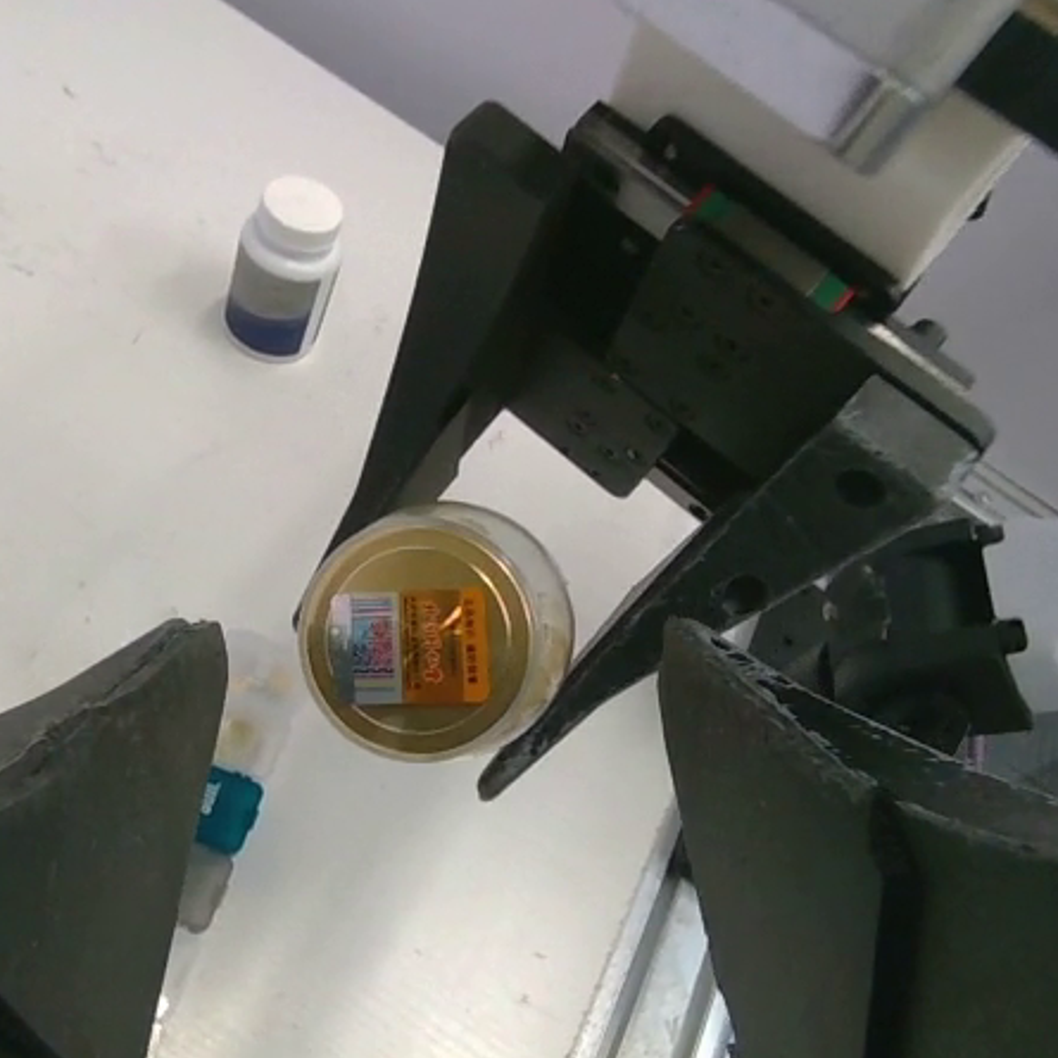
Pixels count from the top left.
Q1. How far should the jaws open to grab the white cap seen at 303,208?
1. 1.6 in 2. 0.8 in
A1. 1

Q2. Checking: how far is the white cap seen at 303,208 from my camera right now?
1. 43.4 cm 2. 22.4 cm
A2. 1

